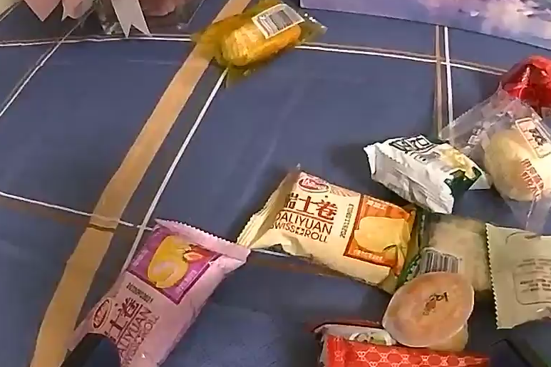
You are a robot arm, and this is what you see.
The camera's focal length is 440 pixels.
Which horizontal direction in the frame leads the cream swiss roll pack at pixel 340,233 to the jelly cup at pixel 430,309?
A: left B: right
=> B
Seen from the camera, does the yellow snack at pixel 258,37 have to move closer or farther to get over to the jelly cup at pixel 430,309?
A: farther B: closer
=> B
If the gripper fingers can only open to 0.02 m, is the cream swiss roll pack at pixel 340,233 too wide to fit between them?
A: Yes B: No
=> A
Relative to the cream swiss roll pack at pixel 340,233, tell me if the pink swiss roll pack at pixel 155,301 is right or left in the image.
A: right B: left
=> B
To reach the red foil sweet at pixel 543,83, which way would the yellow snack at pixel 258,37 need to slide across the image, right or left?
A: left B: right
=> B
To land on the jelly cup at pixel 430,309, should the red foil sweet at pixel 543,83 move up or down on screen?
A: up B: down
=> B
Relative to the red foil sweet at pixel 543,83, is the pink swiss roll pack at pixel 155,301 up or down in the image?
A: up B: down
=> B
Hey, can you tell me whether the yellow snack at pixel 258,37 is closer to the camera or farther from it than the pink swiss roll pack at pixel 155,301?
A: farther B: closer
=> A
